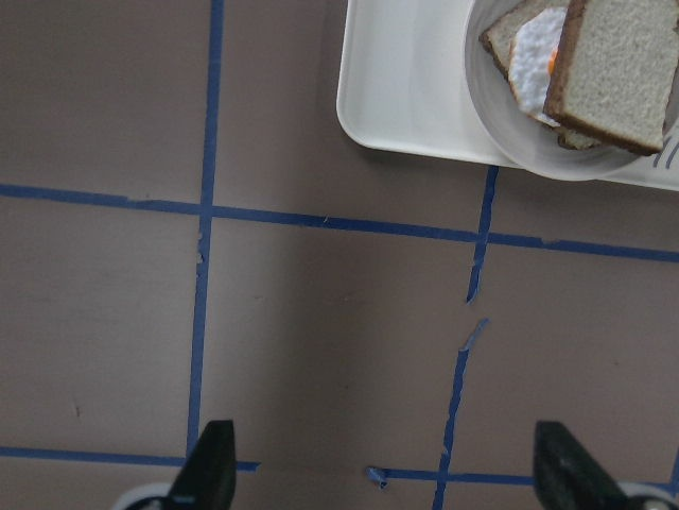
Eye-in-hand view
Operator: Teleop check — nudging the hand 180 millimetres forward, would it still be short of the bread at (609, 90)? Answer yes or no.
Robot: Yes
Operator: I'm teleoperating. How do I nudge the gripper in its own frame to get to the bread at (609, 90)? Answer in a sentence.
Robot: Using the gripper's own axes, the move from the fingertips to the bread at (609, 90) is 18.9 centimetres to the right, 16.0 centimetres up and 22.6 centimetres forward.
